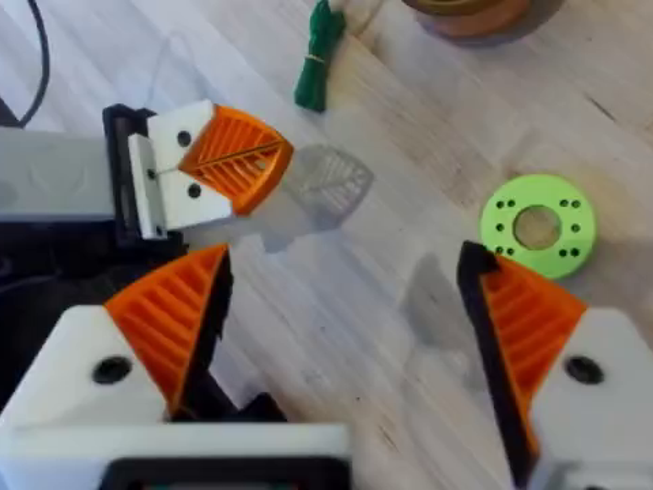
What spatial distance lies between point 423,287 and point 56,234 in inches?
11.75

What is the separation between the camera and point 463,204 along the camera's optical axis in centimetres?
44.1

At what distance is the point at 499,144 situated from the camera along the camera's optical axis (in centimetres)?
42.8

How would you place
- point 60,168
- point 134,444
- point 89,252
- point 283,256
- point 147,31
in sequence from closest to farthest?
point 134,444 < point 60,168 < point 89,252 < point 283,256 < point 147,31

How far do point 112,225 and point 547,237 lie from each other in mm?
338

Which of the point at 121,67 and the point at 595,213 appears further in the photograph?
the point at 121,67

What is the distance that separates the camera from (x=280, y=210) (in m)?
0.510

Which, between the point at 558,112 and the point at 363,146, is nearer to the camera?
the point at 558,112

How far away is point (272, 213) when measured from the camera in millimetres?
513

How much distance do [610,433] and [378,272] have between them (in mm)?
368

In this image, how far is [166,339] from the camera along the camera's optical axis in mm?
180

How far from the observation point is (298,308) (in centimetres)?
50.4

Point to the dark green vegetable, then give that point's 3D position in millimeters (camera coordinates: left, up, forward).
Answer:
[320, 55], at (6, 181, 471)

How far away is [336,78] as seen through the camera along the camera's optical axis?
0.485 m

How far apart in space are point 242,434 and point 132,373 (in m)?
0.049

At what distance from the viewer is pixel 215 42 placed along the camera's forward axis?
0.536m

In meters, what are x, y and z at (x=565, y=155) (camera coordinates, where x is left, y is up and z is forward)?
(-0.199, 0.074, 0.409)

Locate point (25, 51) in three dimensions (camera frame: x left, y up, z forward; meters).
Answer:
(0.389, 0.251, 0.647)
